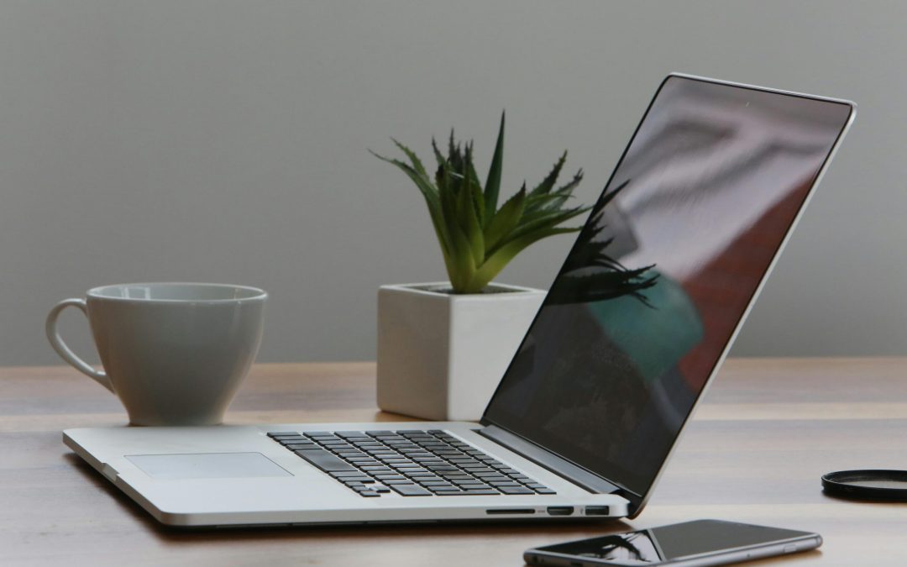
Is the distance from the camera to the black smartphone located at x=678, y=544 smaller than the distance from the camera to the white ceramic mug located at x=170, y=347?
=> Yes
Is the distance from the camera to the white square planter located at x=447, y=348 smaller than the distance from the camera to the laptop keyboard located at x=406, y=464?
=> No
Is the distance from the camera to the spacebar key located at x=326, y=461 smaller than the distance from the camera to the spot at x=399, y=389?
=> Yes
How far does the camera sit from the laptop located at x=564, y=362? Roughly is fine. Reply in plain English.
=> The laptop located at x=564, y=362 lies at roughly 1.00 m from the camera.
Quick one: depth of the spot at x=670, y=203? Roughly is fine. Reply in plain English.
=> The range from the camera to the spot at x=670, y=203 is 0.98 m.
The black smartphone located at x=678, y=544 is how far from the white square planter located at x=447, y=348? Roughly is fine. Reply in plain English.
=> Taking depth into account, the white square planter located at x=447, y=348 and the black smartphone located at x=678, y=544 are 0.32 m apart.
